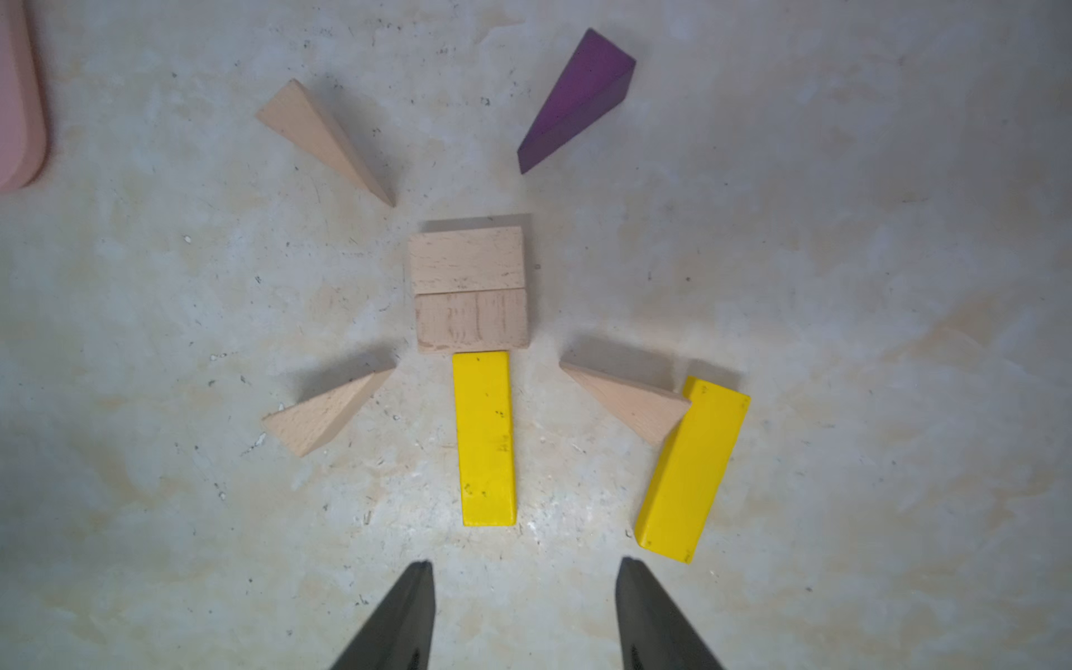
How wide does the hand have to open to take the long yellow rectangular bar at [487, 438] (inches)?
roughly 1.2 inches

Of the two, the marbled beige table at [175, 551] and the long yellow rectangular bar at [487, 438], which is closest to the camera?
Closer: the long yellow rectangular bar

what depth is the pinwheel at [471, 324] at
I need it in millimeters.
I'd say 196 millimeters.

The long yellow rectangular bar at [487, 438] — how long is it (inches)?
It comes to about 3.5 inches.

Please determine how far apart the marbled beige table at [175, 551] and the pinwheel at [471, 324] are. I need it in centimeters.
Roughly 23.5 centimeters.

